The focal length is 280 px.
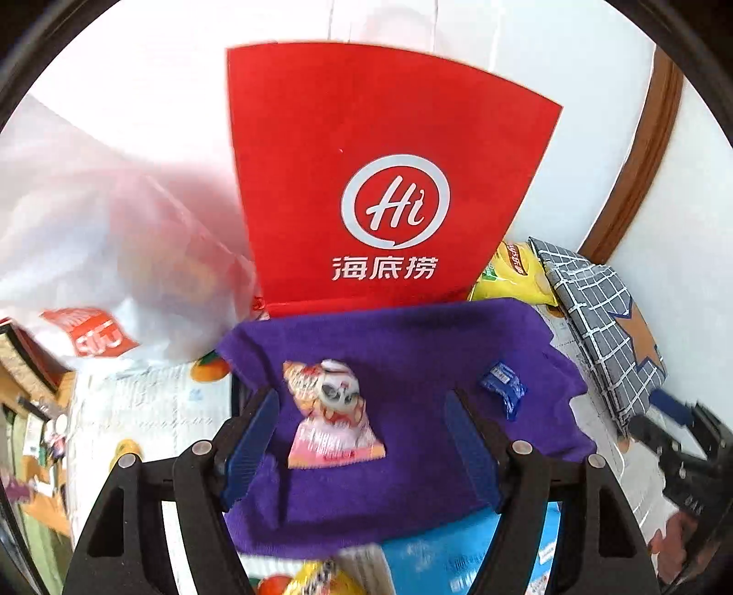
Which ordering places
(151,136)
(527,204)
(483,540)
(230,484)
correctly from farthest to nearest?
(527,204) → (151,136) → (483,540) → (230,484)

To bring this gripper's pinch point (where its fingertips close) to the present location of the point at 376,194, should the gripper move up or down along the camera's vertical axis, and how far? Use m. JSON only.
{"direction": "up", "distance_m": 0.122}

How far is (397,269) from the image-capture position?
24.9 cm

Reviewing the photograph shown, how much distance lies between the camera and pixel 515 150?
0.16 meters

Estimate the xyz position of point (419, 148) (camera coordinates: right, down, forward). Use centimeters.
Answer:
(3.8, -11.2, 15.9)

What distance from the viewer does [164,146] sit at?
19.2 centimetres

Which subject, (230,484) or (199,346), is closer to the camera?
(230,484)

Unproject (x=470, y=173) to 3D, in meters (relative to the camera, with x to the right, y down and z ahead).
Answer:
(0.080, -0.107, 0.177)

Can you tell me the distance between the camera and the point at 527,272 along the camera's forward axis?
357 millimetres

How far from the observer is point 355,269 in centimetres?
24.3

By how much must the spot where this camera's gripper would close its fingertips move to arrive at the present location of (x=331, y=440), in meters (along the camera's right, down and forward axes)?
(-0.023, 0.062, 0.077)

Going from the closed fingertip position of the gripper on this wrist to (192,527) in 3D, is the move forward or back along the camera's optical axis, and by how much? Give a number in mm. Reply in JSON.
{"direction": "back", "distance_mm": 89}

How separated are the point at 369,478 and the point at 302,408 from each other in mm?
86

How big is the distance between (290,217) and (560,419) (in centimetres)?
32.3

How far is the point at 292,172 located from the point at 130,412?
286 millimetres

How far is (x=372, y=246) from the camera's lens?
8.82 inches

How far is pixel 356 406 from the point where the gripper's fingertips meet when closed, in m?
0.08

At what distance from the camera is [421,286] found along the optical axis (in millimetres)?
272

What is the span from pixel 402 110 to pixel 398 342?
0.23m

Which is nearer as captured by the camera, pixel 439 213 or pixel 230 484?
pixel 230 484

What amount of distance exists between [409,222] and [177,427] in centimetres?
28.2

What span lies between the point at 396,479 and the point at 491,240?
23.4 cm

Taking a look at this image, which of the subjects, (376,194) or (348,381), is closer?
(376,194)

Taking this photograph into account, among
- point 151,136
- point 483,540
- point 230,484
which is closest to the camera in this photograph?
point 230,484

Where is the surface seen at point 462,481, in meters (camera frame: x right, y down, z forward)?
(0.093, 0.150, 0.216)

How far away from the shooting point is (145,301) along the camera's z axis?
6.33 inches

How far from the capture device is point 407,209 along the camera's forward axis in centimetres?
19.9
